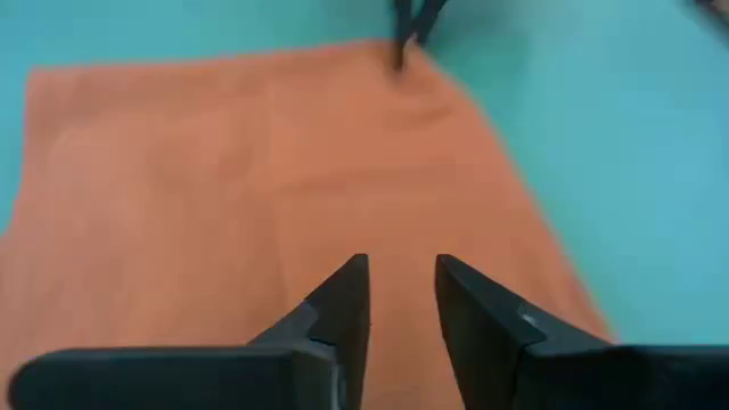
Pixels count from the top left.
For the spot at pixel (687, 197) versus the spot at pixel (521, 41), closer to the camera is the spot at pixel (687, 197).
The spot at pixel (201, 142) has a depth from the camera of 20.6 centimeters.
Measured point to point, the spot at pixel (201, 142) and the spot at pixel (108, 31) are 15.6 centimeters apart.
